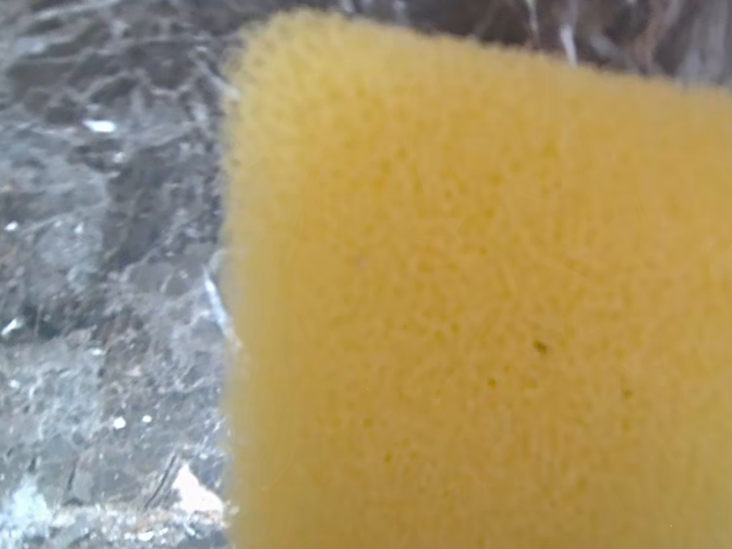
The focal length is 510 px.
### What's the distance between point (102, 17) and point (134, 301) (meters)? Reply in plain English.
~0.059 meters

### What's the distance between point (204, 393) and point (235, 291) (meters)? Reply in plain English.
~0.032 meters

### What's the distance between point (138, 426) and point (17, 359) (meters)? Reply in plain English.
~0.035 meters

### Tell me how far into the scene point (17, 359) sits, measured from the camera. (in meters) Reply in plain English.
Close to 0.153 meters.

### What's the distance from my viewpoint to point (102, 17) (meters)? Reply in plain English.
Maybe 0.119 meters.

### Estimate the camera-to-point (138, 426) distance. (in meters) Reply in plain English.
I'd say 0.151 meters.

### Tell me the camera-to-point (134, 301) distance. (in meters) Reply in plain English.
0.139 meters from the camera.

